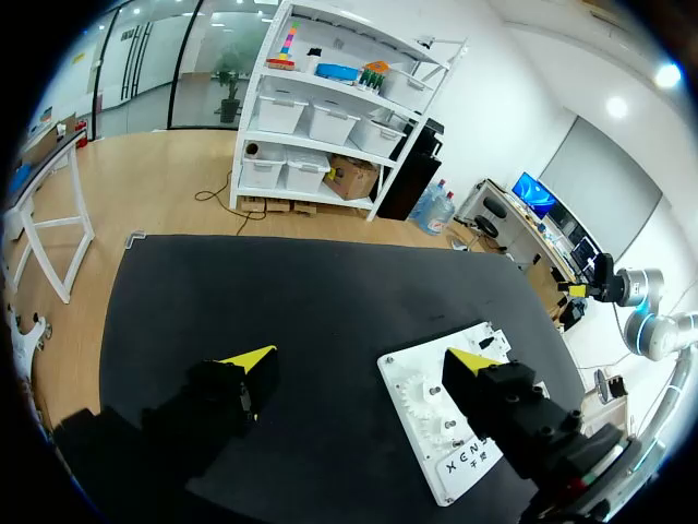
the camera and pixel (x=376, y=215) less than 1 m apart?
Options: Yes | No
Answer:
No
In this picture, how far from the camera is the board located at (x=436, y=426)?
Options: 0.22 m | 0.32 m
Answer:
0.22 m
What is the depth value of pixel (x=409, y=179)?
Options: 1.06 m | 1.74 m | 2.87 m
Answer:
1.74 m
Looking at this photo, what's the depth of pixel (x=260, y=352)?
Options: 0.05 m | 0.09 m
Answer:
0.09 m
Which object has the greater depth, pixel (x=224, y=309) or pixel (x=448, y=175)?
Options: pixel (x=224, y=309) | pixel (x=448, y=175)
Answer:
pixel (x=448, y=175)
